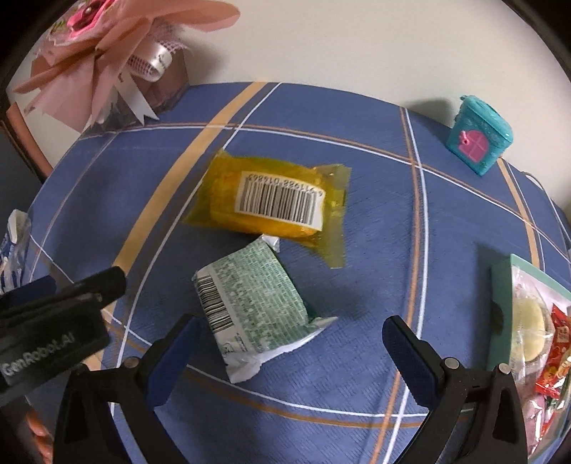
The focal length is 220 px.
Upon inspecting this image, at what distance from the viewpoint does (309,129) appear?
210mm

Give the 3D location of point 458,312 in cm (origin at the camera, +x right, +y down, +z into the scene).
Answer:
(13.1, 4.7, 12.8)

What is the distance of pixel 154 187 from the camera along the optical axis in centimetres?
17.9

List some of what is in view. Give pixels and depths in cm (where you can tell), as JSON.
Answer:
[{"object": "yellow snack packet", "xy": [275, 202], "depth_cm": 11.8}, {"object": "pink bouquet", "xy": [107, 46]}, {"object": "green-rimmed tray", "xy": [500, 307]}, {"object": "green-and-white packet", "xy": [252, 307], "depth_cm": 10.9}, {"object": "teal toy house", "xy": [480, 137]}]

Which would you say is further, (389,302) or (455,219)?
(455,219)

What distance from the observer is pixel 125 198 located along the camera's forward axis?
0.174m

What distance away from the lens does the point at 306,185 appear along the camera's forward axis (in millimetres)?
117

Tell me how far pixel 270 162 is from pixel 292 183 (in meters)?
0.020

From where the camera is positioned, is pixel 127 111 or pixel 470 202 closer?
pixel 470 202

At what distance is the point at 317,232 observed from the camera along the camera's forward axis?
123mm

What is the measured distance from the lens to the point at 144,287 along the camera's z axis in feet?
0.448

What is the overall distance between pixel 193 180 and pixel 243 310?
0.447 ft

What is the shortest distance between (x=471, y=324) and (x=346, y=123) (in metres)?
0.242

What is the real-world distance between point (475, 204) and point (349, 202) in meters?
0.158

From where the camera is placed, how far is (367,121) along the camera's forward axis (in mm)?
223

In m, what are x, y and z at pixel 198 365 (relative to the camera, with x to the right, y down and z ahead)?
(-0.057, 0.072, 0.117)

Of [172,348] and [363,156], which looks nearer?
[172,348]

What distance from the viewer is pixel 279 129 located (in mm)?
210
